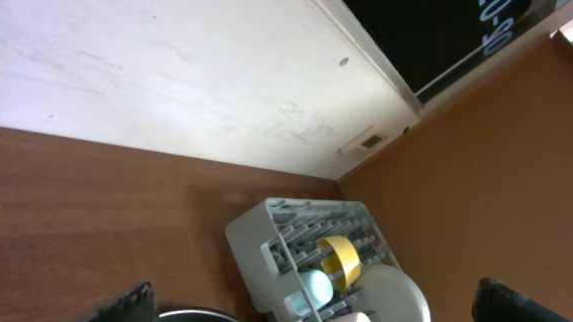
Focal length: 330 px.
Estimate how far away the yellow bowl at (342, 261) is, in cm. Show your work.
Actual span ~ 10.6 cm
Edge pixels: (325, 237), (353, 281)
Apparent span = sqrt((353 - 325)**2 + (281 - 237)**2) = 52 px
Distance from the camera = focal length * actual span / apparent span = 330 * 10.6 / 52 = 67.3 cm
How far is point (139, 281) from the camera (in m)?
0.42
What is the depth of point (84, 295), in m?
0.36
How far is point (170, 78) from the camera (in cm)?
45.3
